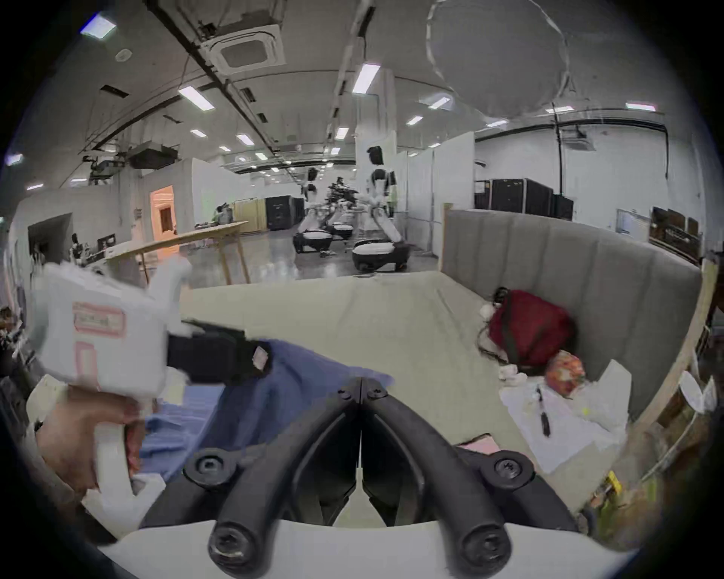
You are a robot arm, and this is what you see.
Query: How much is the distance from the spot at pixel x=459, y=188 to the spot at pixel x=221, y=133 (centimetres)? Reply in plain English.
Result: Approximately 824 centimetres.
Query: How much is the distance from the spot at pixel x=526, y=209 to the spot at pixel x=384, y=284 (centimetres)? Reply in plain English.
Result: Approximately 355 centimetres.
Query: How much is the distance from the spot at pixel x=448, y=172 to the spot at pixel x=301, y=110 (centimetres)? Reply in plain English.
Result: Approximately 689 centimetres.
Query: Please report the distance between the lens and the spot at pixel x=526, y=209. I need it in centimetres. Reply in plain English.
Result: I'd say 281 centimetres.
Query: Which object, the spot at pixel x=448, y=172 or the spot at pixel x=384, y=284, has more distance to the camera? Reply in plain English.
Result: It's the spot at pixel x=448, y=172.
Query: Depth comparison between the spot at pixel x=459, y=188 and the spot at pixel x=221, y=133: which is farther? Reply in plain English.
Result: I'd go with the spot at pixel x=221, y=133.
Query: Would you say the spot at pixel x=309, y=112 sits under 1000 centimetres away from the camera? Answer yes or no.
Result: yes
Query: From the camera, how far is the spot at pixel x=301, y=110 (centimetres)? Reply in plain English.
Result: I'd say 584 centimetres.
